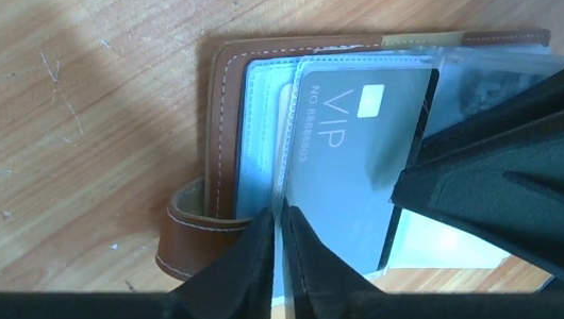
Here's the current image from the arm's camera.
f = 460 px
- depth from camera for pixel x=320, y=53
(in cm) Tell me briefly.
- Depth: 13.3 cm.
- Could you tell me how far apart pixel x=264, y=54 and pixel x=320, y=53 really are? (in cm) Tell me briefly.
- Around 1.8 cm.
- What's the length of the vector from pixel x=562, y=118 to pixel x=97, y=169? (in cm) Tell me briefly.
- My estimate is 13.3 cm.
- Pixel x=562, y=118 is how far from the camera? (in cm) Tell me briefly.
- Roughly 13.5 cm from the viewpoint.
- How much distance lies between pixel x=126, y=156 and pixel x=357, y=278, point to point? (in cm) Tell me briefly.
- The distance is about 7.1 cm.
